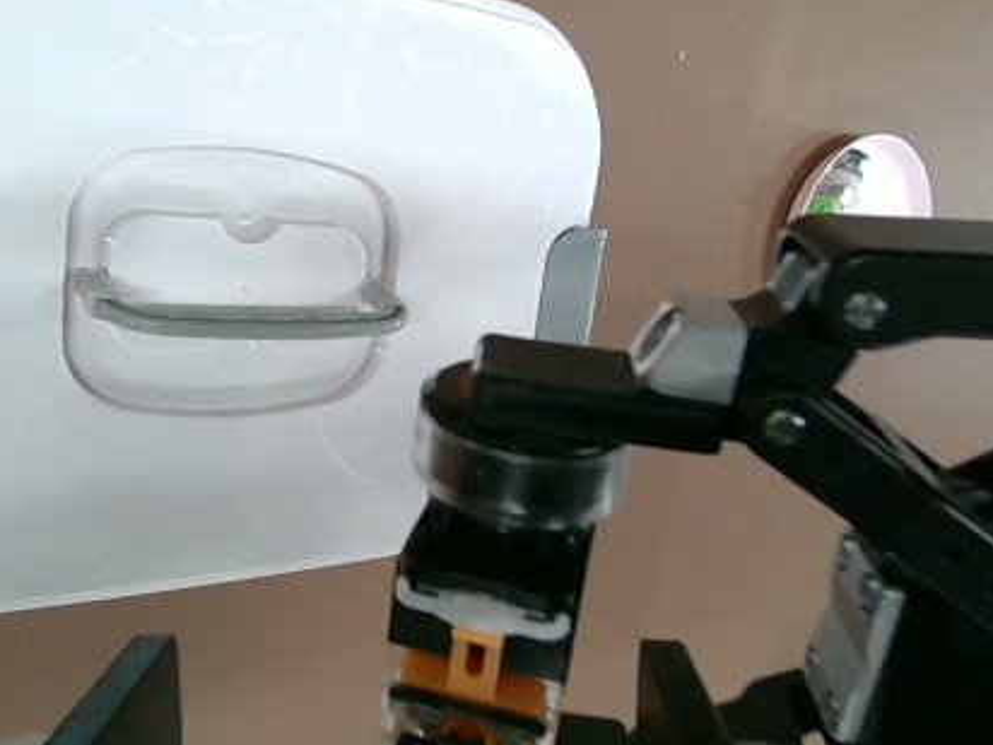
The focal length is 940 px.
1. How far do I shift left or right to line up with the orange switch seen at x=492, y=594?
0.015 metres to the right
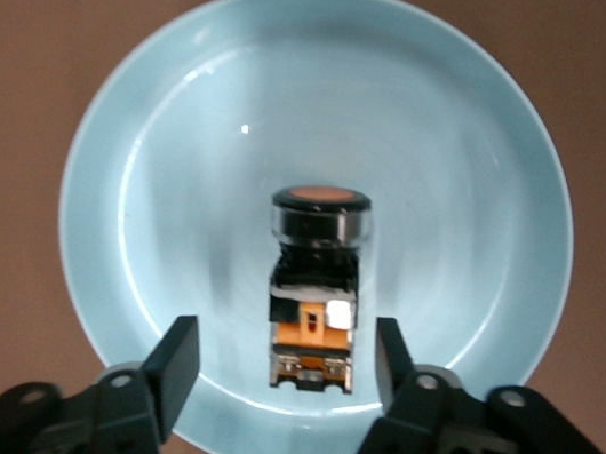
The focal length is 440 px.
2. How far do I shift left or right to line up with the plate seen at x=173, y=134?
0.043 metres to the left
